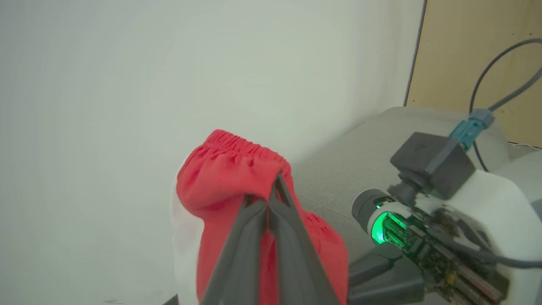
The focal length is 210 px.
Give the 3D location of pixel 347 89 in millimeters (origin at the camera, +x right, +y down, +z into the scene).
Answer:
(359, -338, 966)

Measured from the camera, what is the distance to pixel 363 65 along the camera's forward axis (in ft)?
3.29

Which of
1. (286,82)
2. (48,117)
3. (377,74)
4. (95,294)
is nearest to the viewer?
(48,117)

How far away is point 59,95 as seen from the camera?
0.995 ft

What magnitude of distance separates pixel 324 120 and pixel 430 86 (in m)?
1.33

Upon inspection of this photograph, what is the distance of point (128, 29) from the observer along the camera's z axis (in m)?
0.36

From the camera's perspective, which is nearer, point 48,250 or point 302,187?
point 48,250

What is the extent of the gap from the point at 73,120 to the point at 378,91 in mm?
1343

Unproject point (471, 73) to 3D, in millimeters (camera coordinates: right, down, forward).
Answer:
(1464, -634, 1427)

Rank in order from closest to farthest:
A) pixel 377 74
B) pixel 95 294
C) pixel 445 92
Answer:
1. pixel 95 294
2. pixel 377 74
3. pixel 445 92

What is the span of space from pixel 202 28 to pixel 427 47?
1.86 meters

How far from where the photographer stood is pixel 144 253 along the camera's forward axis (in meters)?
0.49

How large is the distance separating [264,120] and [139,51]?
36.8 cm

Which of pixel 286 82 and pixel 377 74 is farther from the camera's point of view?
pixel 377 74

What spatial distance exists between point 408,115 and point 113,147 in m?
1.19

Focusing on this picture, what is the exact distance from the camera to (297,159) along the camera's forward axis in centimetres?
84.4

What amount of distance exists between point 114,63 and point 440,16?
2022 millimetres

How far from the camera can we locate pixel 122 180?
408mm

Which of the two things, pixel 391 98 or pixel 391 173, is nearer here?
pixel 391 173

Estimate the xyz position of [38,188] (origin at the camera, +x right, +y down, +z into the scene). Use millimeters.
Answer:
(-387, 46, 325)

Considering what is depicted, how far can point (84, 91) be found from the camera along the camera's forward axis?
33.0 cm

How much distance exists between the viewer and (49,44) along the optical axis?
10.87 inches

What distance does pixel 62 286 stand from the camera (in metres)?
0.37
